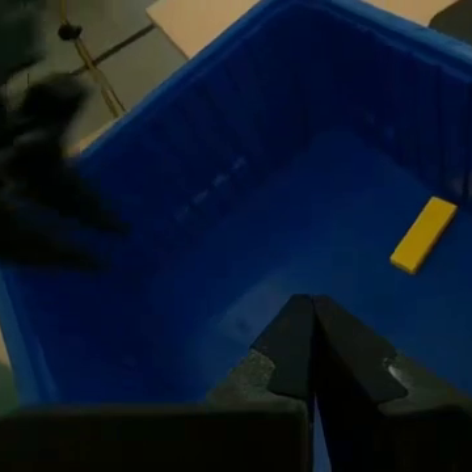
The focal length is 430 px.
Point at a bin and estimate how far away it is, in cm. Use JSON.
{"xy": [337, 116], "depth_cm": 55.2}
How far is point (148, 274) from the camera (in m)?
0.57
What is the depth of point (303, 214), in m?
0.55
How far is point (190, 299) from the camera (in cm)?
53.7
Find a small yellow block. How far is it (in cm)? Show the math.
Pixel: (413, 249)
Edge pixels: (401, 267), (445, 201)
Size in pixels = sqrt((445 - 401)^2 + (267 - 201)^2) = 79 px
True size: about 9.0 cm
Distance = focal length * true size / size in pixels = 430 * 9.0 / 79 = 49.0 cm
